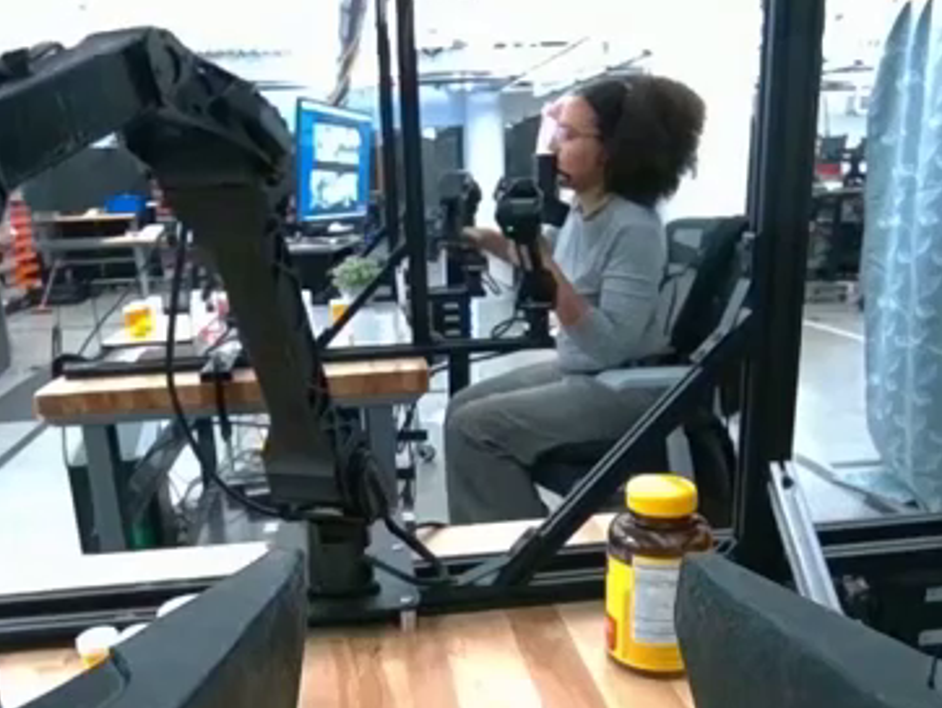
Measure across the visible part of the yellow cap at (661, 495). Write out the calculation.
Physical size ~ 4.8 cm
Edges: (625, 495), (696, 495)
Size in the image = 696 - 625 = 71 px
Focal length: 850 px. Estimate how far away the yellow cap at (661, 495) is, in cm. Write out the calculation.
Distance = focal length * physical size / size in the image = 850 * 4.8 / 71 = 57.5 cm
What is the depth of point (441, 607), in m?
0.70
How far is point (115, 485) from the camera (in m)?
1.89
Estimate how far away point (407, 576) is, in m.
0.71
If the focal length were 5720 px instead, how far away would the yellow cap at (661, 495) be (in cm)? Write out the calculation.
Distance = focal length * physical size / size in the image = 5720 * 4.8 / 71 = 386.7 cm
